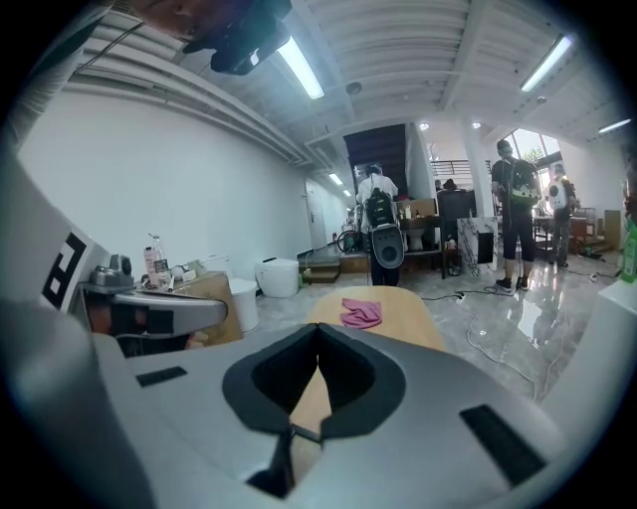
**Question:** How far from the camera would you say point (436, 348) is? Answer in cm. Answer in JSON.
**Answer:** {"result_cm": 30.2}

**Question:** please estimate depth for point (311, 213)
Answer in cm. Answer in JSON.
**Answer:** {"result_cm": 388.3}

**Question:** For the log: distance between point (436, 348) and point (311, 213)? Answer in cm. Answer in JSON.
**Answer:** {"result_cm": 384.4}

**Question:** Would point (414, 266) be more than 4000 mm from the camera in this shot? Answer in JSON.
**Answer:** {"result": false}

